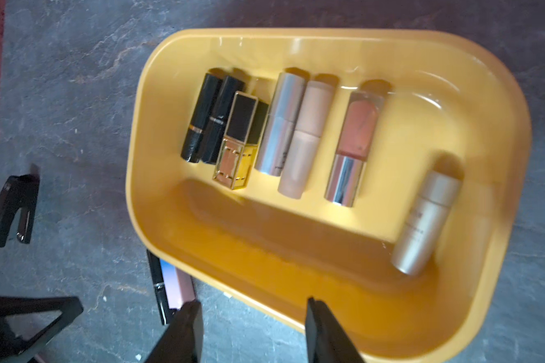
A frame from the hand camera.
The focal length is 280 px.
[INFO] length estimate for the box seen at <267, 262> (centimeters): 24.5
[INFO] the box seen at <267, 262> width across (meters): 0.164
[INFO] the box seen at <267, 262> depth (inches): 8.9
